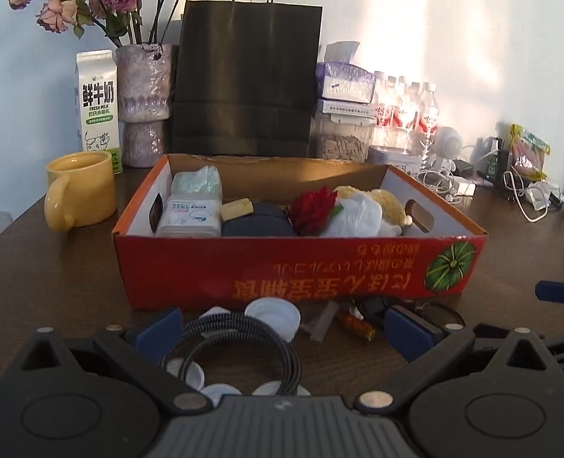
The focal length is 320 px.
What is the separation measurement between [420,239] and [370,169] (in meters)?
0.23

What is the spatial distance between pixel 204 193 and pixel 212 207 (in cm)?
5.3

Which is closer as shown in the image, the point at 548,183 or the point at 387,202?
the point at 387,202

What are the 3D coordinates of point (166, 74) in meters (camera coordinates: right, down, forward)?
(-0.210, -0.280, 0.502)

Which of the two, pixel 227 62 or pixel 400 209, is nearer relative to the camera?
pixel 400 209

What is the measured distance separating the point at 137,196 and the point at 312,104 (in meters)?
0.39

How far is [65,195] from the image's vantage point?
30.0 centimetres

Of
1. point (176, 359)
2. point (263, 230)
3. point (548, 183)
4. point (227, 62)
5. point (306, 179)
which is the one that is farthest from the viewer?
point (548, 183)

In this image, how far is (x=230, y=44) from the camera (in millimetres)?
492

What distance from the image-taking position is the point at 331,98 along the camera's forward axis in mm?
521

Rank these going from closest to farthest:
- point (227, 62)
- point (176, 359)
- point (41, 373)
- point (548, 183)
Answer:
point (41, 373)
point (176, 359)
point (227, 62)
point (548, 183)

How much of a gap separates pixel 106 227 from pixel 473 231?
416 millimetres

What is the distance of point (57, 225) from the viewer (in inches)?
11.54

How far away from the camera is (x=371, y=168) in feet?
1.48

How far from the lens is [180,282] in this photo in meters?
0.23

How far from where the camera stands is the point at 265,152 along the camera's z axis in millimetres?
577

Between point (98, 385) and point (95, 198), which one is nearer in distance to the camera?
point (98, 385)

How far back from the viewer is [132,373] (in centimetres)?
6.5

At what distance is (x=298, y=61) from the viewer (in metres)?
0.51

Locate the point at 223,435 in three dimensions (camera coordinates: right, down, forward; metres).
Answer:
(-0.011, 0.037, 0.048)

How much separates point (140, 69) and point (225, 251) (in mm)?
442

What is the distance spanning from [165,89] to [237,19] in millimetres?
182

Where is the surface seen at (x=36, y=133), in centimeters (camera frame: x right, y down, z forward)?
(-61.2, -23.9, 59.0)
